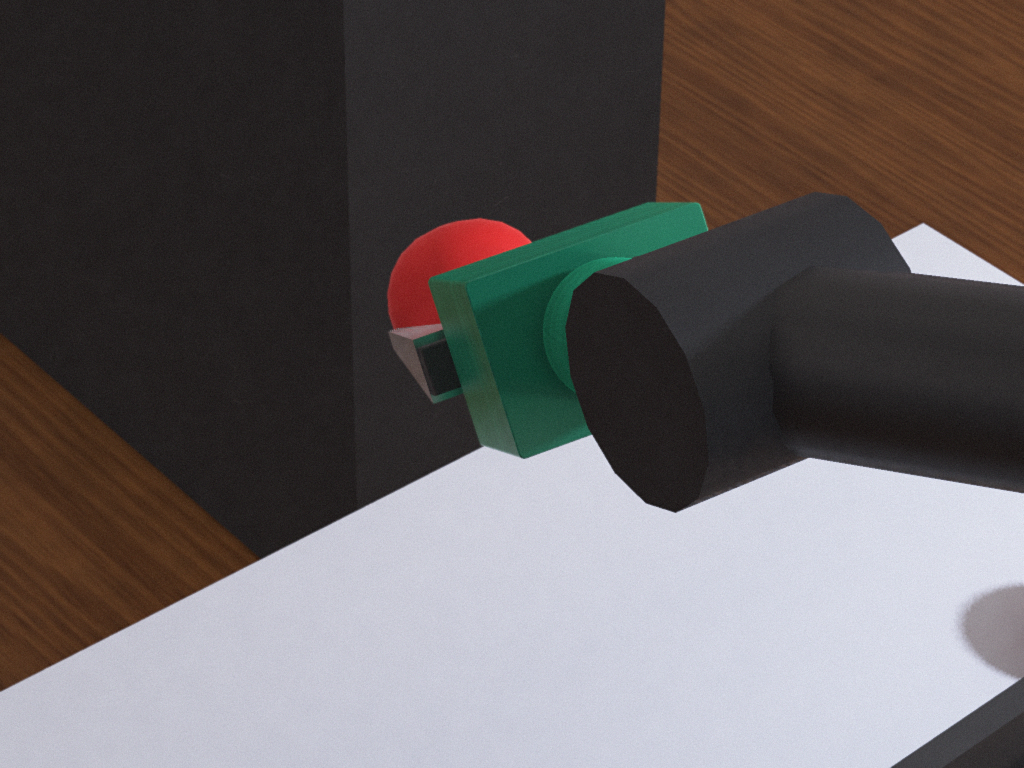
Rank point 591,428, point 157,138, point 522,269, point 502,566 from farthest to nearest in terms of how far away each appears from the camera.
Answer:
point 157,138, point 502,566, point 522,269, point 591,428

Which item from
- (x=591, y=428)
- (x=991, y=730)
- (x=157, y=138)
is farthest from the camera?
(x=157, y=138)

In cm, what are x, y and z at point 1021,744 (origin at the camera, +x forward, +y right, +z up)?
(114.1, 19.3, -13.7)

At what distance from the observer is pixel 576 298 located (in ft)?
2.62

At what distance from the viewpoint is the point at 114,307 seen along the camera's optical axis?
2.54 metres

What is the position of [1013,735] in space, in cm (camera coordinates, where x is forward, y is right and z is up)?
(113.3, 18.9, -13.2)

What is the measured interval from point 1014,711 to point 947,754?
1.42 inches

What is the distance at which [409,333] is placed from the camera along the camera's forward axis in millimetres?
1016

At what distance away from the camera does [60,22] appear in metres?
2.41

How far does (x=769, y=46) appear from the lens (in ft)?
10.40

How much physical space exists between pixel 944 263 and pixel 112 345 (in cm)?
121.4

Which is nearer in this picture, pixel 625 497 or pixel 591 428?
pixel 591 428

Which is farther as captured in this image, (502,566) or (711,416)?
(502,566)

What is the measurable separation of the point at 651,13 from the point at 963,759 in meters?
1.24

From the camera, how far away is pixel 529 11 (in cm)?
218.6

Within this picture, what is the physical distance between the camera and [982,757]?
1124 mm

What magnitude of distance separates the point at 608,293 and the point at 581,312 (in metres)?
0.02

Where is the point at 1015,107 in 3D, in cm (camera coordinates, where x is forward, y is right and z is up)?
(307.9, 51.5, 28.3)

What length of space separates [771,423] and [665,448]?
0.096ft

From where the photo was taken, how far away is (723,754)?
3.987 ft

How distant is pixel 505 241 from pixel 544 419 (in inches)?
6.51

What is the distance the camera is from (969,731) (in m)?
1.12

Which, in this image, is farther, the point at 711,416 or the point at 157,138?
the point at 157,138
